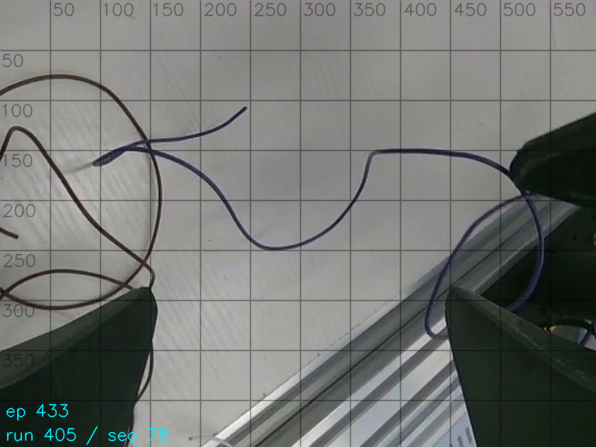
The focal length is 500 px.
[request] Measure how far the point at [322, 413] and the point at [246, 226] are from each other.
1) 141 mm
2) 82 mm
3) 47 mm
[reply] 1) 141 mm
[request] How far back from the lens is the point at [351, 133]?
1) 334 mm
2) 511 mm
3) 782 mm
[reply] 1) 334 mm
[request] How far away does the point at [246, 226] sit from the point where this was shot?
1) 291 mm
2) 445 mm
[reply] 1) 291 mm
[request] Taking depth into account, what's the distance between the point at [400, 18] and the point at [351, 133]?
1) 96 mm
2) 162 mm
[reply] 1) 96 mm
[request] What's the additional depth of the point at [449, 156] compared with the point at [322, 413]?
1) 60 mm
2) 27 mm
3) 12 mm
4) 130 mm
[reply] 1) 60 mm
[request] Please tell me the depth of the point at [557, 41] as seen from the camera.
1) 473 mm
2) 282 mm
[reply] 1) 473 mm
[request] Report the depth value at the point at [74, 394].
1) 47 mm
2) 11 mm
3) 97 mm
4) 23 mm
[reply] 3) 97 mm
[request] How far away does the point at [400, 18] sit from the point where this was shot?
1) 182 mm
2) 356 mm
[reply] 2) 356 mm
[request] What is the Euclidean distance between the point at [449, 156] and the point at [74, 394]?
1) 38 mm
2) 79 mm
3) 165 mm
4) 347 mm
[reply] 4) 347 mm
